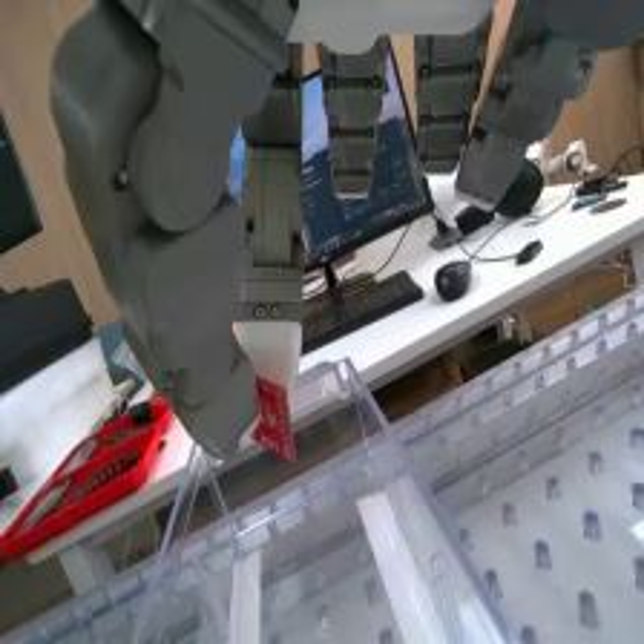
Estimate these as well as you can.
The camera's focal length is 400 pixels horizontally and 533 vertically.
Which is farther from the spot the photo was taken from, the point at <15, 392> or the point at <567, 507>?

The point at <15, 392>.

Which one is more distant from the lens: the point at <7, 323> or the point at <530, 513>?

The point at <7, 323>.

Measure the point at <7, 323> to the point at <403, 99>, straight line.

38 inches.

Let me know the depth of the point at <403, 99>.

36 inches.

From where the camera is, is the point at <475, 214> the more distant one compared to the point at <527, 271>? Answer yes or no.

Yes.

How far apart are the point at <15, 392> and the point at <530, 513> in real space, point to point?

38 inches.

